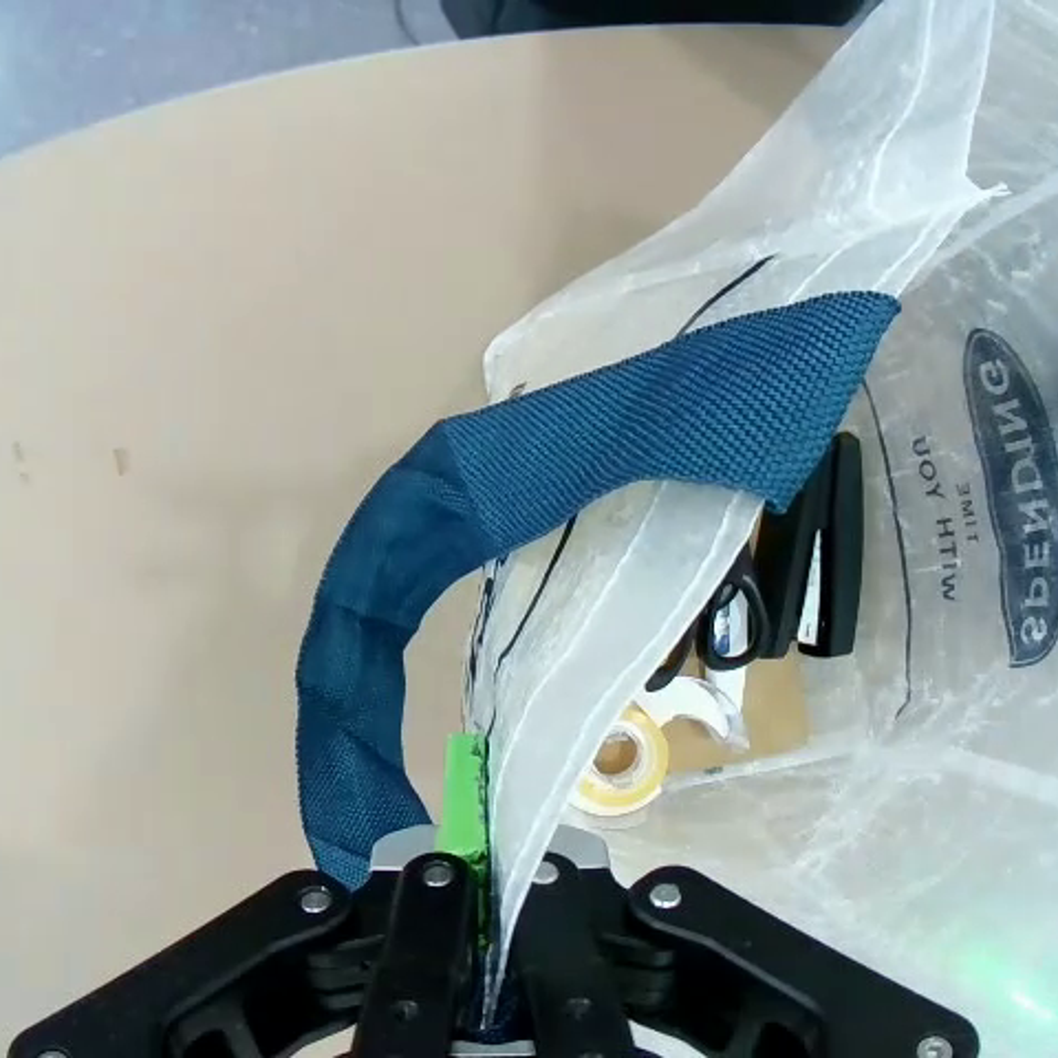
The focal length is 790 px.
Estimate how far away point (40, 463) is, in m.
0.352
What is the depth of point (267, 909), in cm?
9.7
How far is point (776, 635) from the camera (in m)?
0.238
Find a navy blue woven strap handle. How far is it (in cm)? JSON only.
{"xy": [737, 406], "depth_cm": 10.4}
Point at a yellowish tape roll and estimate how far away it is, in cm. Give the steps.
Position in the image: (624, 781)
Endpoints: (602, 815), (656, 724)
Size in the image = √((656 - 602)² + (815 - 724)²) = 106 px
Actual size ≈ 3.2 cm
Depth = focal length × actual size / size in the image = 790 × 3.2 / 106 = 23.8 cm
